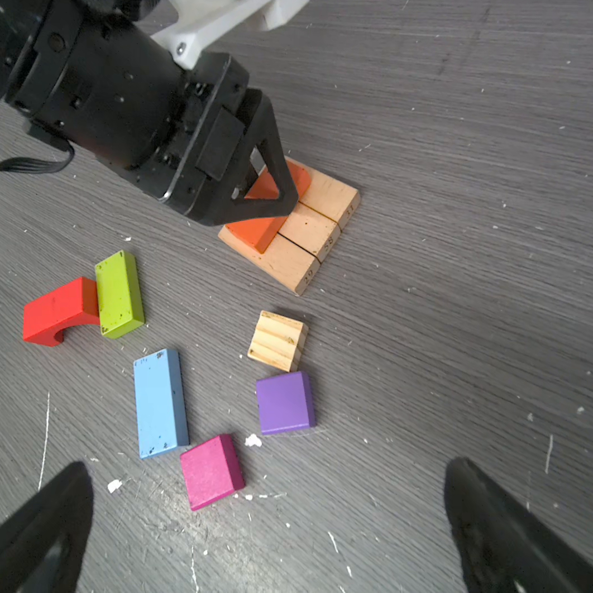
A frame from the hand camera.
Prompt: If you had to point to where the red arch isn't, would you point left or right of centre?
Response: Right

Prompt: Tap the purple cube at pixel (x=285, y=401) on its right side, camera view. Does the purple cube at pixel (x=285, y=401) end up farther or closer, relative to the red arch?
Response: Closer

